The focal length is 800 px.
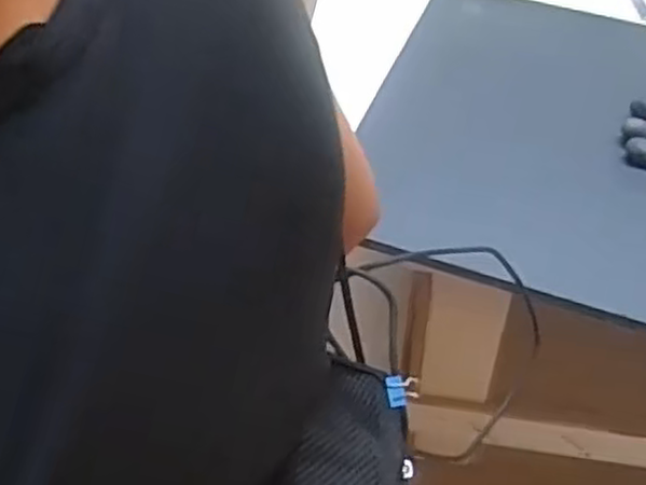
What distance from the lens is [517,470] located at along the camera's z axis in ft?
4.68

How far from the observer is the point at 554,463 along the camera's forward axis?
141.8 centimetres

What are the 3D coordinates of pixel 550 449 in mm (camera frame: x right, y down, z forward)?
(379, 347, 1295)

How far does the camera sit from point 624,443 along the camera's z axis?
1262 mm

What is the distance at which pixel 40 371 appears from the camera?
0.21 metres

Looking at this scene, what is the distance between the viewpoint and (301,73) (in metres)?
0.38

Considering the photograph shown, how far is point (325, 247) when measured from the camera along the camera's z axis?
399 millimetres

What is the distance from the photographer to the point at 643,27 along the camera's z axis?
1.05 meters

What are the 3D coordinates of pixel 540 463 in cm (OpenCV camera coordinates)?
(40.0, 40.8, 142.8)

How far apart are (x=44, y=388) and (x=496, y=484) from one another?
1342 millimetres

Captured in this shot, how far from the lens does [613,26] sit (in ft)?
3.44

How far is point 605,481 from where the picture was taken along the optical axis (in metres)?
1.40

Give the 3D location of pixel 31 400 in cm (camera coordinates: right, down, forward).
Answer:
(-7.6, 4.1, 20.6)

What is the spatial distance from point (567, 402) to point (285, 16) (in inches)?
49.73
